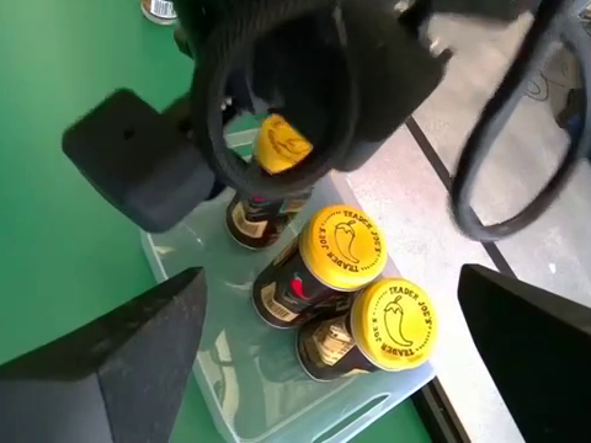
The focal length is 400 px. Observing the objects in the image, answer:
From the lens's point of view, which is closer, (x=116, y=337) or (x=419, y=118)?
(x=116, y=337)

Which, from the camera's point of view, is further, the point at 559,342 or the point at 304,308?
the point at 304,308

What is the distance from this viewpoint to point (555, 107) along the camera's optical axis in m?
2.435

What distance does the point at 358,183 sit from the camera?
156.6 centimetres

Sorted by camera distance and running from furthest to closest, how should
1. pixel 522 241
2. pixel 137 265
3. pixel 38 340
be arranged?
1. pixel 522 241
2. pixel 137 265
3. pixel 38 340

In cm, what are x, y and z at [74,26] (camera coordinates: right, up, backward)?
(-20.5, 18.1, -36.2)

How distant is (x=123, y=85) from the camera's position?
1.158 feet

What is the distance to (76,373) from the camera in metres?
0.056

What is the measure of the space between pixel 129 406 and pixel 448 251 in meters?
1.664

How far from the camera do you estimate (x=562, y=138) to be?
2310 mm

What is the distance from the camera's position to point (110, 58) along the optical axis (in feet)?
1.183

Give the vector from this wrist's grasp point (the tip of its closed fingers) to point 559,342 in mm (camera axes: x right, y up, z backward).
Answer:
(38, -4, 38)

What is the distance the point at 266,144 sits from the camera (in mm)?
239

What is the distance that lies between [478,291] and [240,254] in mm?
242

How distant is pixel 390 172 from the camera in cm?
166.1

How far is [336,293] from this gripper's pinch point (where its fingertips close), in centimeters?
12.3

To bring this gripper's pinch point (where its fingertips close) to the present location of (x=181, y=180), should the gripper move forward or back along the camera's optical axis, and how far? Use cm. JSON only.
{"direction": "forward", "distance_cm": 4.9}

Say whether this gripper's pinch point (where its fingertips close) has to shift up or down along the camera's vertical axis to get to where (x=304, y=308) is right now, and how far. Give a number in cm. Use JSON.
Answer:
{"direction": "down", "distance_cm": 3.8}

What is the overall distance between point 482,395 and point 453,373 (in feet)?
0.419

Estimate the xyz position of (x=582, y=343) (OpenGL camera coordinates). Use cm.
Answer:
(4.8, -2.0, -6.6)

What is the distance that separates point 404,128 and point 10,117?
5.612 feet

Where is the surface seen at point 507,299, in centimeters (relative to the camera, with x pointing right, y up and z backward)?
(4.6, -1.7, -8.5)

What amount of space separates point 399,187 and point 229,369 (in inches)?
57.55

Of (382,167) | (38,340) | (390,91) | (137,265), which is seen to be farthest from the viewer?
(382,167)

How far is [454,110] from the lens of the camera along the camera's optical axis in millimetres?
2033

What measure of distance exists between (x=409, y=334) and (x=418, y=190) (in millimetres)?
1539

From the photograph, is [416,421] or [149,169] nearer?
[149,169]
